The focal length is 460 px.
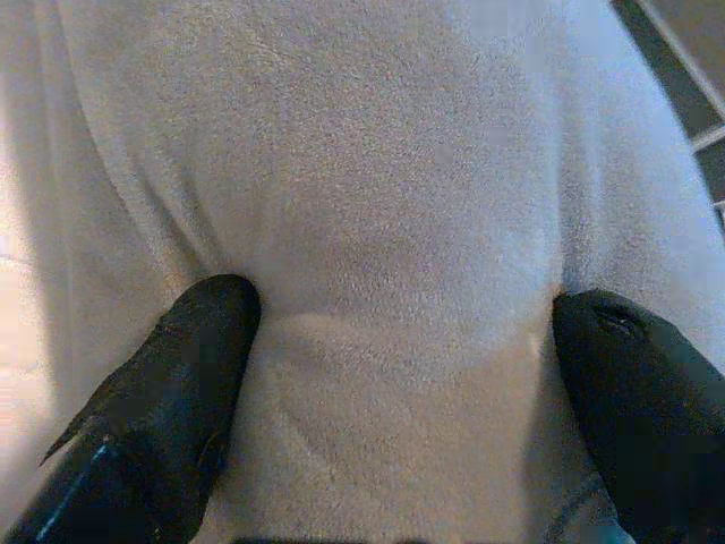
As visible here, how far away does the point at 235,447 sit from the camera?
78 millimetres

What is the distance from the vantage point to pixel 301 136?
0.267ft

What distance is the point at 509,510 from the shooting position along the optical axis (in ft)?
0.255

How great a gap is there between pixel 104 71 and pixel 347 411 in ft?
0.267

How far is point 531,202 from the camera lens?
8.9cm

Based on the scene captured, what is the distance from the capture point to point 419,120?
0.082 m

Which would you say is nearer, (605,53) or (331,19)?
(331,19)

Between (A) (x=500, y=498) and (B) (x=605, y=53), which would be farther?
(B) (x=605, y=53)

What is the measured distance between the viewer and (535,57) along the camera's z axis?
91mm

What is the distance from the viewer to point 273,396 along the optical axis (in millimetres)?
79

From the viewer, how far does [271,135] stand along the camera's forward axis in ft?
0.270

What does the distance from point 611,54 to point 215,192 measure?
0.296 feet

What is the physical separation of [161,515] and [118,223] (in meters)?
0.059

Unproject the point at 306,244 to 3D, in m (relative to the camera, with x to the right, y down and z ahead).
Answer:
(-0.011, -0.006, 0.083)

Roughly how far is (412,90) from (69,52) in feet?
0.239

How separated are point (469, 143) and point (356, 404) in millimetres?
50

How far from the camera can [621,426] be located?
0.246ft

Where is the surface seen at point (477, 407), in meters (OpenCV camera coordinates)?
(0.019, 0.022, 0.079)

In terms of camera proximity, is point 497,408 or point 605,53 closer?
point 497,408

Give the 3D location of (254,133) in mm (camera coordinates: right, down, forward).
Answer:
(-20, -25, 83)
